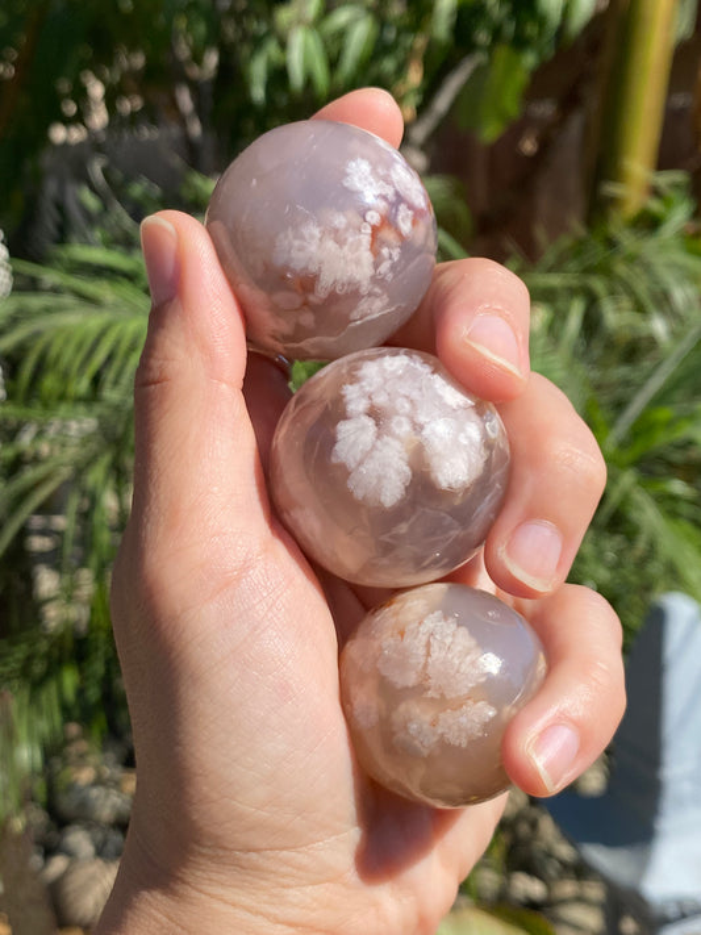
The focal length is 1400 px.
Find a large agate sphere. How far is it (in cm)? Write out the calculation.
Position in the image: (322, 238)
Endpoints: (299, 122), (349, 351)
Size in the image = √((349 − 299)² + (351 − 122)²) = 234 px
Physical size ≈ 4.2 cm
Depth = focal length × physical size / size in the image = 1400 × 4.2 / 234 = 25.1 cm
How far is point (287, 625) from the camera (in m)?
0.26
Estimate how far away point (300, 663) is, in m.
0.26
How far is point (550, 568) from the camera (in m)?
0.25
